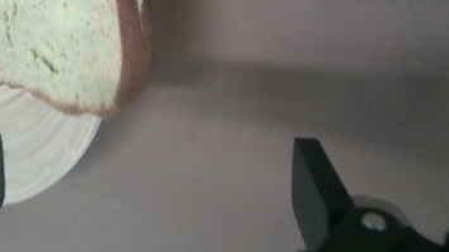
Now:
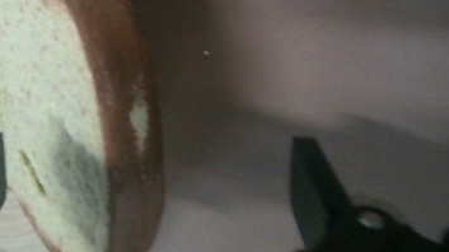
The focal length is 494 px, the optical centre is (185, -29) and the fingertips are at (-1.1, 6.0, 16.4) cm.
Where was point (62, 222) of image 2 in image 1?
[79, 81]
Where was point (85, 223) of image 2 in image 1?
[101, 71]
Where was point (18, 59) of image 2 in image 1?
out of view
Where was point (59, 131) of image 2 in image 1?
[74, 15]
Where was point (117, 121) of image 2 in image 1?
out of view
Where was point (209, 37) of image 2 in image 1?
out of view
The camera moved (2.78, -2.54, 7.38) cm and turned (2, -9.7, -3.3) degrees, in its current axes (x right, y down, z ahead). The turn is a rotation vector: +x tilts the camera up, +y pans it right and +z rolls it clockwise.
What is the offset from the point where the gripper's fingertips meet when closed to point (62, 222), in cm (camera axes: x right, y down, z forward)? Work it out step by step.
In image 1: (79, 81)
Lens distortion: small
Corrected for the turn = (79, 81) rotated by (-2, 9.7, 3.3) degrees = (157, 93)
Disparity in y = 93 - 222 = -129 px
Pixels from centre = 93 - (-29) = 122 px
Depth = (focal length · move down - pixels from centre · move ahead) / disparity = (494 · (-2.54) - 122 · 7.38) / (-129) = (-1254.76 - 900.36) / (-129) = -2155.12 / (-129) = 16.7 cm
Right of the camera = (x - centre x) · depth / focal length = (62 - 185) · 16.7 / 494 = -4.2 cm
Down from the camera = (y - centre y) · depth / focal length = (222 - (-29)) · 16.7 / 494 = 8.5 cm
From the fingertips = (right, down, depth) - fingertips = (-4.2, 8.5, 16.7) - (-1.1, 6.0, 16.4) = (-3.1, 2.5, 0.3) cm
Between the fingers? no
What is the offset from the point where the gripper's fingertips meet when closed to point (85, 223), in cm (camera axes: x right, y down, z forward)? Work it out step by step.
In image 1: (101, 71)
Lens distortion: small
Corrected for the turn = (101, 71) rotated by (-2, 9.7, 3.3) degrees = (179, 85)
Disparity in y = 85 - 223 = -138 px
Pixels from centre = 85 - (-29) = 114 px
Depth = (focal length · move down - pixels from centre · move ahead) / disparity = (494 · (-2.54) - 114 · 7.38) / (-138) = (-1254.76 - 841.32) / (-138) = -2096.08 / (-138) = 15.2 cm
Right of the camera = (x - centre x) · depth / focal length = (85 - 185) · 15.2 / 494 = -3.1 cm
Down from the camera = (y - centre y) · depth / focal length = (223 - (-29)) · 15.2 / 494 = 7.8 cm
From the fingertips = (right, down, depth) - fingertips = (-3.1, 7.8, 15.2) - (-1.1, 6.0, 16.4) = (-2.0, 1.8, -1.2) cm
Between the fingers? maybe
